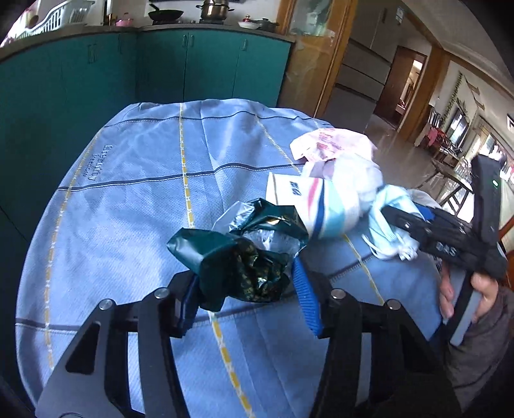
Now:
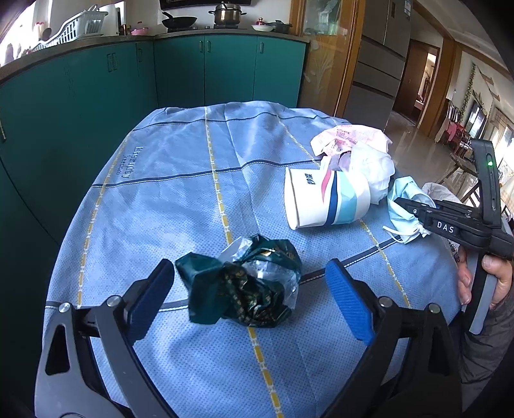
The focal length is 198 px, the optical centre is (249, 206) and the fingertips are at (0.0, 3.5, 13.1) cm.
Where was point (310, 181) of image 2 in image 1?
[296, 191]
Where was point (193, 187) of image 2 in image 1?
[161, 193]
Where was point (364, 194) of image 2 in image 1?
[354, 208]
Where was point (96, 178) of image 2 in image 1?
[63, 180]
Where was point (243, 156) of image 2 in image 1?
[217, 158]
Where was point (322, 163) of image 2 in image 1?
[304, 170]
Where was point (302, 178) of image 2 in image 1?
[286, 187]
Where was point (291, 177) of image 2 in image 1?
[275, 185]
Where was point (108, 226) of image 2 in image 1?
[72, 236]
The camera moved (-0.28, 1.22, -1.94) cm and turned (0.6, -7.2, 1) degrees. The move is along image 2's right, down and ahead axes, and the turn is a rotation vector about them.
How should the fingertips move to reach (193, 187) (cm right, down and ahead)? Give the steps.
Same point in image 1: (161, 193)
Lens distortion: small
Without the rotation = (161, 193) rotated by (-0.6, 7.2, -1) degrees = (189, 197)
Shift in y = 197 - 187 = 10 px
Pixels from centre = 197 - 206 = -9 px
Depth = (focal length * move down - pixels from centre * move ahead) / shift = (198 * 1.22 - (-9) * (-1.94)) / 10 = (241.56 - 17.46) / 10 = 224.1 / 10 = 22.4 cm
Right of the camera ≈ -6.5 cm
Down from the camera ≈ -2.3 cm
Offset = (right, down, depth) - fingertips = (-6.5, -2.3, 22.4) - (0.0, 3.5, 13.1) = (-6.5, -5.8, 9.3) cm
Would the fingertips close on that exact spot? no
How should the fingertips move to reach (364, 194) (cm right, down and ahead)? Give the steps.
Same point in image 1: (354, 208)
Lens distortion: too large to triangulate
Depth ≈ 17.2 cm
Right of the camera ≈ 11.5 cm
Down from the camera ≈ -1.2 cm
Offset = (right, down, depth) - fingertips = (11.5, -1.2, 17.2) - (0.0, 3.5, 13.1) = (11.5, -4.7, 4.1) cm
Would the fingertips close on that exact spot? no
